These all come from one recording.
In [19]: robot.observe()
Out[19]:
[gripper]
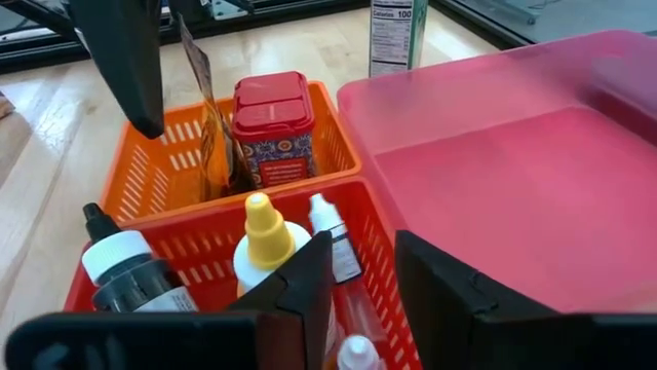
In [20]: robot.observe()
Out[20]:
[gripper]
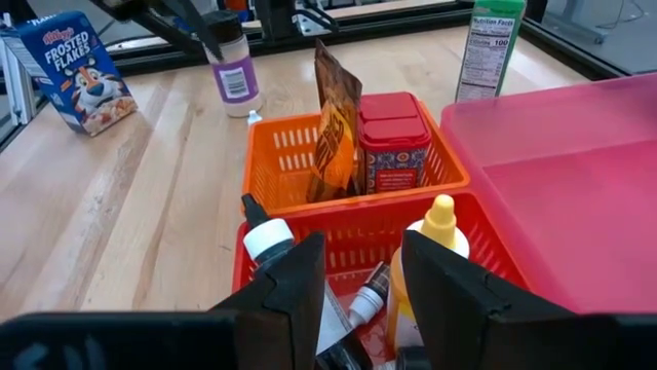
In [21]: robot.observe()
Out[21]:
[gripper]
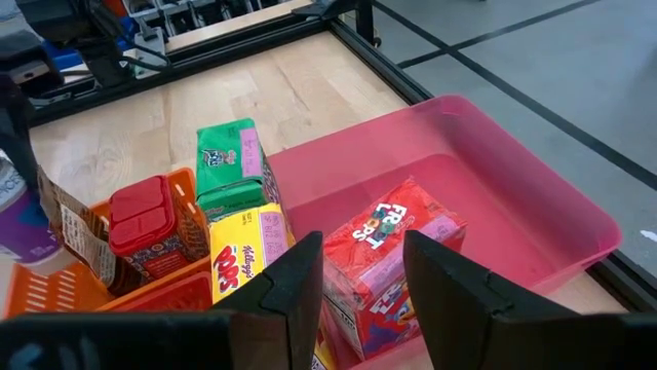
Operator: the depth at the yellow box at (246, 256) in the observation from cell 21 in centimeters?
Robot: 15.6 cm
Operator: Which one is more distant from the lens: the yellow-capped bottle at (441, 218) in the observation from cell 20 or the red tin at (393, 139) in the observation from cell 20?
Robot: the red tin
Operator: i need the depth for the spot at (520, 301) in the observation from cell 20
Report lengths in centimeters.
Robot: 6.1 cm
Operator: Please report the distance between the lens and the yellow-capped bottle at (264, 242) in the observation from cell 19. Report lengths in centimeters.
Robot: 9.4 cm
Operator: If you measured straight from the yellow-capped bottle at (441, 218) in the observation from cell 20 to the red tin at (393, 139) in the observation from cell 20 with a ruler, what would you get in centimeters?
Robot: 10.3 cm
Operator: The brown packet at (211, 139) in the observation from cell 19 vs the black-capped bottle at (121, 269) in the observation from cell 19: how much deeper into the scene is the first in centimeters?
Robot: 6.2 cm
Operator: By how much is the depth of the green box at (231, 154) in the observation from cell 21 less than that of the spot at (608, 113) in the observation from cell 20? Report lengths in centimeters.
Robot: 6.5 cm
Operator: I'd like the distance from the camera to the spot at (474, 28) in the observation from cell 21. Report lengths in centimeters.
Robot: 213.8 cm
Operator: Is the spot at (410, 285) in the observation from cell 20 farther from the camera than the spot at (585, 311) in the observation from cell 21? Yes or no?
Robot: no
